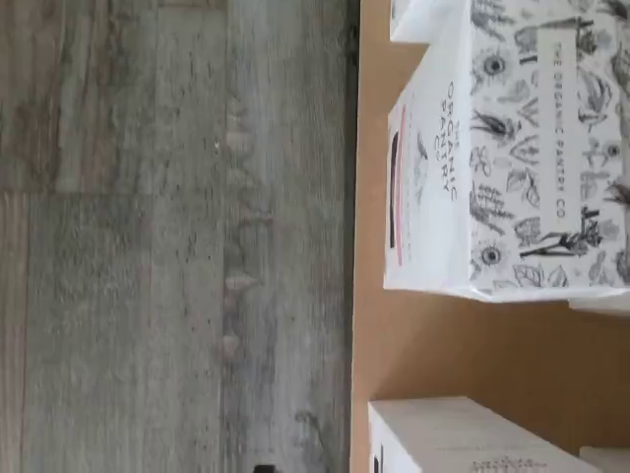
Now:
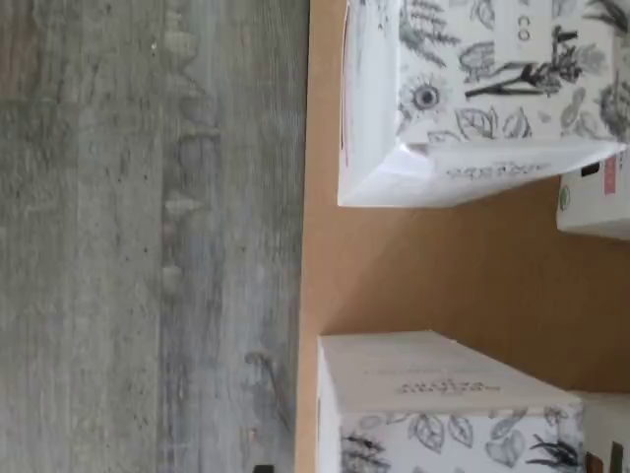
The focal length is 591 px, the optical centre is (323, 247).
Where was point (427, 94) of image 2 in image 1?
[492, 253]
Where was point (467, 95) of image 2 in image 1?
[521, 255]
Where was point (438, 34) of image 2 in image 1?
[499, 211]
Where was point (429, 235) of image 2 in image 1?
[461, 312]
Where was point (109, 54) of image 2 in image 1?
[179, 152]
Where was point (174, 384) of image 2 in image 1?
[233, 440]
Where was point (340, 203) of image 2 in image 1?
[384, 286]
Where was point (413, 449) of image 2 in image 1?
out of view
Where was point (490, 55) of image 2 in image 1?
[537, 227]
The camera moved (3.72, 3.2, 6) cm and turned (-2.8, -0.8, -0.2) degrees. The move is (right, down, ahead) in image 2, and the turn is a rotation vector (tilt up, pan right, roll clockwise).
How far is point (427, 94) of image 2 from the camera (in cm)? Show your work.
Match in image 1: (492, 253)
Lens distortion: small
Corrected for the turn = (492, 253) rotated by (2.8, 0.8, 0.2) degrees = (501, 225)
Shift in y = 225 - 94 = 131 px
Pixels from centre = 225 - 247 = -22 px
Depth = (focal length * move down - pixels from centre * move ahead) / shift = (591 * 3.2 - (-22) * 6) / 131 = (1891.2 - (-132)) / 131 = 2023.2 / 131 = 15.4 cm
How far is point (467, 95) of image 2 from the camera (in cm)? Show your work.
Match in image 1: (521, 255)
Lens distortion: small
Corrected for the turn = (521, 255) rotated by (2.8, 0.8, 0.2) degrees = (530, 227)
Shift in y = 227 - 95 = 132 px
Pixels from centre = 227 - 247 = -20 px
Depth = (focal length * move down - pixels from centre * move ahead) / shift = (591 * 3.2 - (-20) * 6) / 132 = (1891.2 - (-120)) / 132 = 2011.2 / 132 = 15.2 cm
